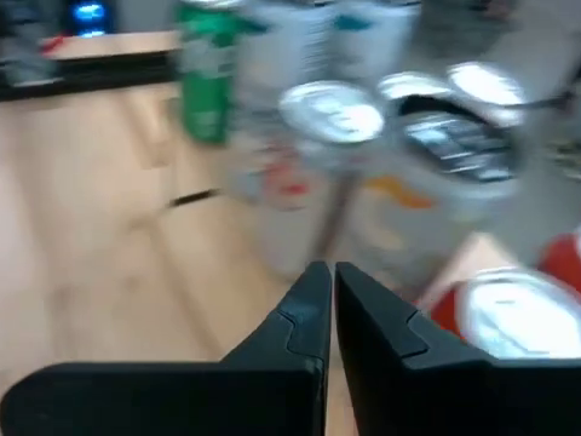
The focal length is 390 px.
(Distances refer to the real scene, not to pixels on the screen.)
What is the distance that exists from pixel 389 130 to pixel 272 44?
0.365 ft

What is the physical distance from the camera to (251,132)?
271mm

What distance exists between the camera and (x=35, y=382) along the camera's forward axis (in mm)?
35

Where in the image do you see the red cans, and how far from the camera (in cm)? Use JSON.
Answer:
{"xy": [512, 317], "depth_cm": 13.4}

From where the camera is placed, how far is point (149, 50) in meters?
0.74

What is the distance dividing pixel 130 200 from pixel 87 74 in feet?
0.92

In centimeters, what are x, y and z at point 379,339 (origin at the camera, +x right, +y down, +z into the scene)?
(1.5, 2.1, 6.6)

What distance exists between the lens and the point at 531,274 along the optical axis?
151 millimetres

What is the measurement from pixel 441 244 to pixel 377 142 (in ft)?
0.16

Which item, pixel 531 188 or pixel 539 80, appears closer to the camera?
pixel 531 188

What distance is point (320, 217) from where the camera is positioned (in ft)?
0.72

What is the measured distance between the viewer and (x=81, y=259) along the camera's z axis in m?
0.43

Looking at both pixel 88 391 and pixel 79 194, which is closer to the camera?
pixel 88 391

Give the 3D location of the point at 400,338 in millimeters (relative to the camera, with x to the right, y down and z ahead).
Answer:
(18, 20, 64)

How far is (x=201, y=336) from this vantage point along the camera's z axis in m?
0.39

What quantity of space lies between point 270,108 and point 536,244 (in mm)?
1879

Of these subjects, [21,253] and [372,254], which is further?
[21,253]

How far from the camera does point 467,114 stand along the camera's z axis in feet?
0.53
